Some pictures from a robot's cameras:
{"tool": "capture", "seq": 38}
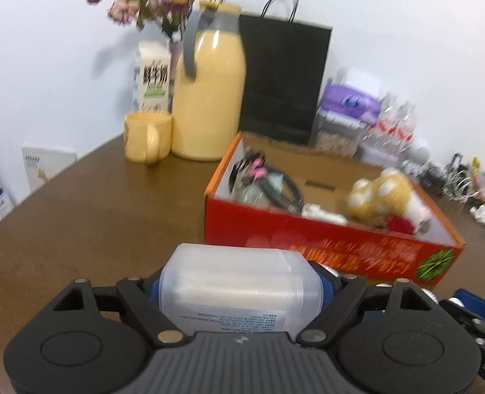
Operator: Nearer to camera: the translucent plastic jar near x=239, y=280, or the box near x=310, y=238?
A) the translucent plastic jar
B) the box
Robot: A) the translucent plastic jar
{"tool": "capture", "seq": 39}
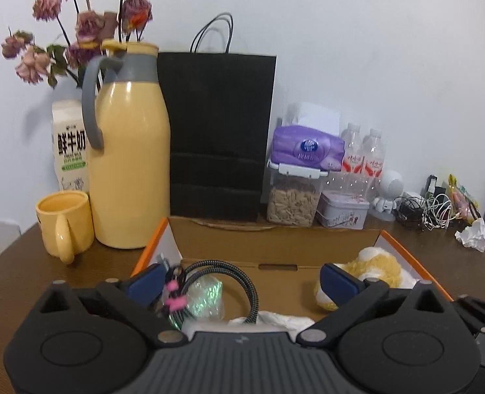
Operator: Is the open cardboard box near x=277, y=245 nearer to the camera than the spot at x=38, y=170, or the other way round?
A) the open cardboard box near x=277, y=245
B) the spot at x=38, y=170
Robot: A) the open cardboard box near x=277, y=245
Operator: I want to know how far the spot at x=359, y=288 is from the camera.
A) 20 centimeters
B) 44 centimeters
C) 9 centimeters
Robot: C) 9 centimeters
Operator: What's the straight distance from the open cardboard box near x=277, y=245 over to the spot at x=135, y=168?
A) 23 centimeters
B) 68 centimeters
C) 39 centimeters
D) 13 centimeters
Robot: A) 23 centimeters
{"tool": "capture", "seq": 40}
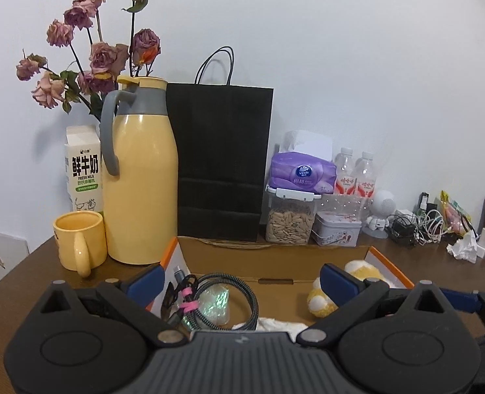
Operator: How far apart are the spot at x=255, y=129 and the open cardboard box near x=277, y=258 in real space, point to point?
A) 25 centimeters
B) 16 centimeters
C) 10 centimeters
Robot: A) 25 centimeters
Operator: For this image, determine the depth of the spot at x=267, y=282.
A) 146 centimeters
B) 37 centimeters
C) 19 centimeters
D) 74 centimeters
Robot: B) 37 centimeters
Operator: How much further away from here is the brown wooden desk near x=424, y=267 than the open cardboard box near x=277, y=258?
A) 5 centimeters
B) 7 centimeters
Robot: B) 7 centimeters
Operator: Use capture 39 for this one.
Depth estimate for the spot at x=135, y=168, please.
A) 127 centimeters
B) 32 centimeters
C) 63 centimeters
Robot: B) 32 centimeters
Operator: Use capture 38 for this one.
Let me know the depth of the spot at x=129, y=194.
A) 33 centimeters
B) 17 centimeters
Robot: A) 33 centimeters
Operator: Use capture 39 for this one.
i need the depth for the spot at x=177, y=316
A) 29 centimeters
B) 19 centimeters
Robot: B) 19 centimeters
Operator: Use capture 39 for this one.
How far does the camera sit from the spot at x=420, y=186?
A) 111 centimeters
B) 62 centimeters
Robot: B) 62 centimeters
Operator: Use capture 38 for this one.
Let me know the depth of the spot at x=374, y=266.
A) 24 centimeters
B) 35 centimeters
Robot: A) 24 centimeters
